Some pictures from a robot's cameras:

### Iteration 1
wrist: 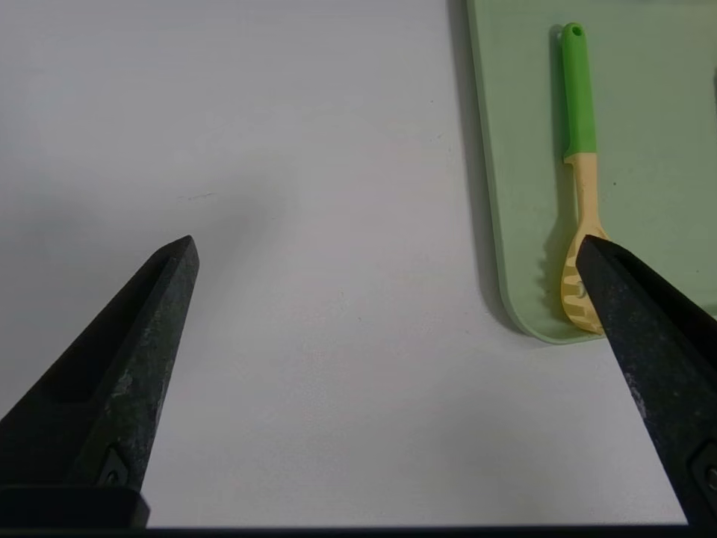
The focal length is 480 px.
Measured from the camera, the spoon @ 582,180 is 266 millimetres away.
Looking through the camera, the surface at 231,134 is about 234 millimetres away.
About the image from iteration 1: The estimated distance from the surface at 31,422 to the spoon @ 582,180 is 271 millimetres.

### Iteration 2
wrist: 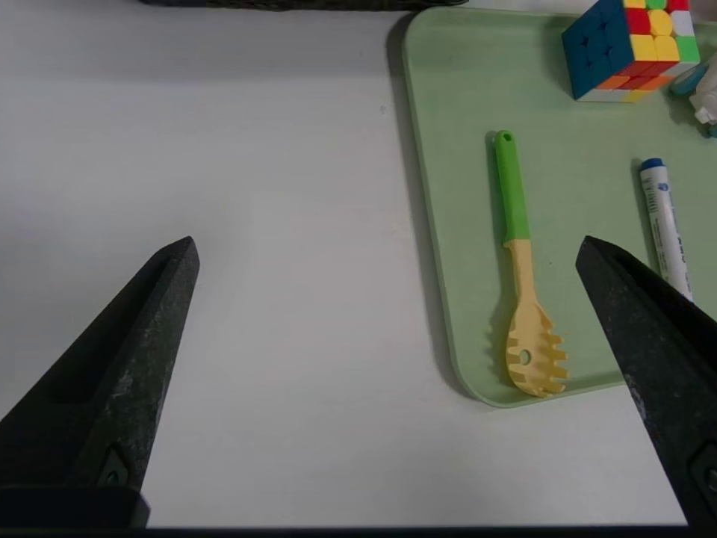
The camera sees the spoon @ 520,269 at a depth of 309 millimetres.
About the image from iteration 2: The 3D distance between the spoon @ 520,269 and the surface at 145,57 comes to 264 millimetres.

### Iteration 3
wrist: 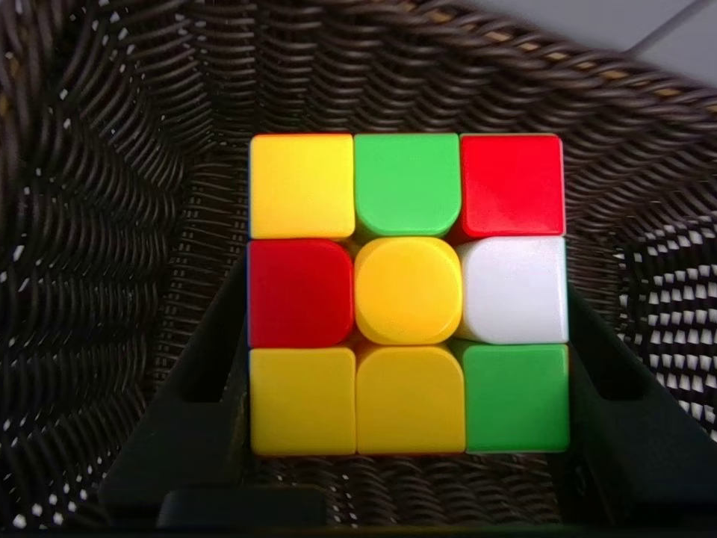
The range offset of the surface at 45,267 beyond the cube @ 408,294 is 62 millimetres.
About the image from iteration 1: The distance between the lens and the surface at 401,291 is 253 millimetres.
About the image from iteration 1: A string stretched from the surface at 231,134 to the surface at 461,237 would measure 131 millimetres.
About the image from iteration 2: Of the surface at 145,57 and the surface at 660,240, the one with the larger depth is the surface at 660,240.
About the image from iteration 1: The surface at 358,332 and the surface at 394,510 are 94 millimetres apart.
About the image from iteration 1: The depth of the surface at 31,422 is 68 millimetres.
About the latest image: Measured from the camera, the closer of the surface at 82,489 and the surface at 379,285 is the surface at 379,285.
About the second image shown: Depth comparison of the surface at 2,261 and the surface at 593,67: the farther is the surface at 593,67.
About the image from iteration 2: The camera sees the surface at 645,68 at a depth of 320 millimetres.
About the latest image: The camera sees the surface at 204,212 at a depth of 221 millimetres.
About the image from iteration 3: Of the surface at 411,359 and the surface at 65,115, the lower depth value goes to the surface at 411,359.
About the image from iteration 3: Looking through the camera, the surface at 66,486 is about 149 millimetres away.
